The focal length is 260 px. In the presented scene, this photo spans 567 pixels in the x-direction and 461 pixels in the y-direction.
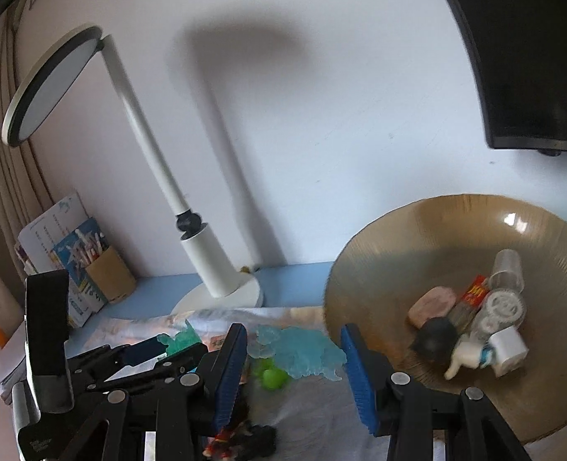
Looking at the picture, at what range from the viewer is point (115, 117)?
37.8 cm

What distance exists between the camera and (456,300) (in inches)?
8.42

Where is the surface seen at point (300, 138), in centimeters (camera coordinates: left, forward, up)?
(-1.9, 30.1, 11.3)

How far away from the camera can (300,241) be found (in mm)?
377

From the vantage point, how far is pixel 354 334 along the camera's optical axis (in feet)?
0.321

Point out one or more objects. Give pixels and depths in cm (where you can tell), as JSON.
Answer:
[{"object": "dark screen", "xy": [537, 74]}, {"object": "white desk lamp", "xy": [205, 256], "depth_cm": 33.4}]

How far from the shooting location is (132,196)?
1.520 ft

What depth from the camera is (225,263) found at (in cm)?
35.4

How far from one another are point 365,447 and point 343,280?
147mm

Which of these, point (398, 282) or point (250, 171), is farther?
point (250, 171)

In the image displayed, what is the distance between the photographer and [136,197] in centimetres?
46.0

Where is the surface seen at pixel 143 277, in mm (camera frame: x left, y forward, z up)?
(372, 599, -114)

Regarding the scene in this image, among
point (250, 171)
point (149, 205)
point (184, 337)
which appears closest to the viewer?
point (184, 337)

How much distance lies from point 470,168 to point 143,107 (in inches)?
18.83

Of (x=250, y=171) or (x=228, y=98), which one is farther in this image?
(x=250, y=171)

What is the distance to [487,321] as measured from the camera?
0.167 metres

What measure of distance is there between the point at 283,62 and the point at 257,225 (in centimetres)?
23.7

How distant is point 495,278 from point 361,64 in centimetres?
26.3
